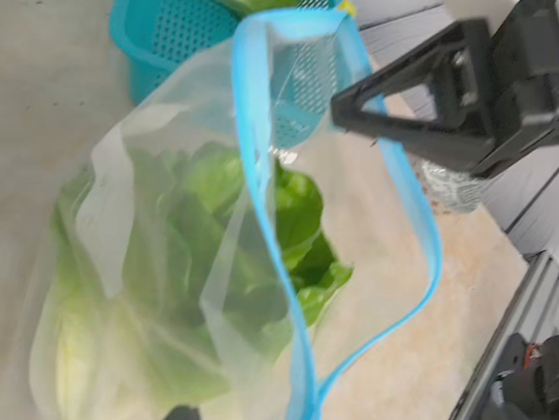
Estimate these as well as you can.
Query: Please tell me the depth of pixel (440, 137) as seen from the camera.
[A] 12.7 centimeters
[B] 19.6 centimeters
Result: [B]
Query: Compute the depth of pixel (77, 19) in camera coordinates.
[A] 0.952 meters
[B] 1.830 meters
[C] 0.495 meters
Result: [C]
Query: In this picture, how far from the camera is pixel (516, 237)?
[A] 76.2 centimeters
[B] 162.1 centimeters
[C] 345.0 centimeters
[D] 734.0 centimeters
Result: [A]
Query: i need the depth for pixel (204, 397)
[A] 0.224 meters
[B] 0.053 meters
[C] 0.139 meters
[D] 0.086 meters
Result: [A]
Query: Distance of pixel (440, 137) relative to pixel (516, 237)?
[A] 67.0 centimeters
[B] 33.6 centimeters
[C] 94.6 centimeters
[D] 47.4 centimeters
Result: [A]
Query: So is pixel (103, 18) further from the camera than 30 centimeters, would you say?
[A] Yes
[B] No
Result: [A]
